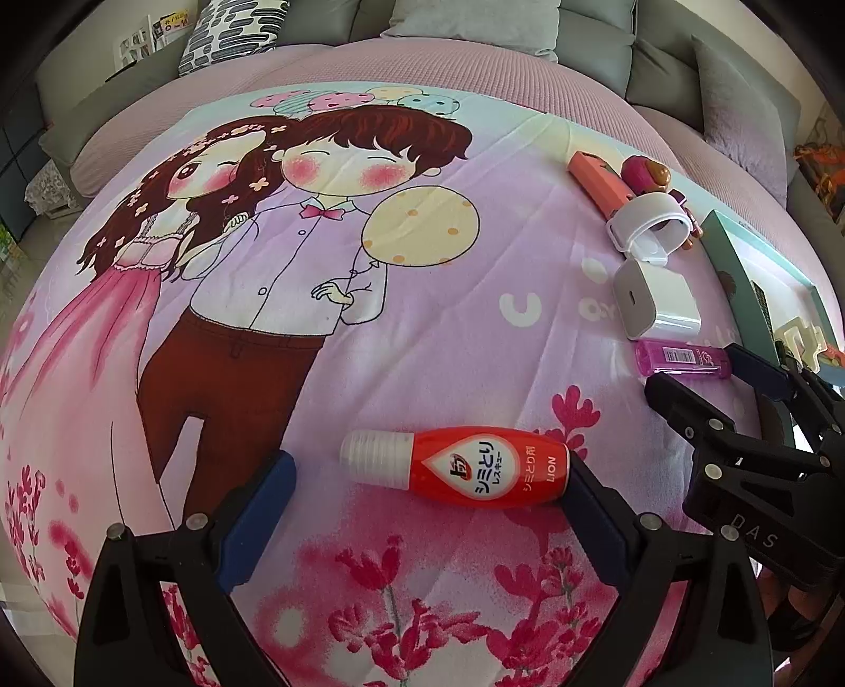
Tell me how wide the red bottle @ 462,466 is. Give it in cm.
Best guess: 2.4 cm.
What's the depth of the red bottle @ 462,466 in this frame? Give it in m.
The red bottle @ 462,466 sits about 0.094 m away.
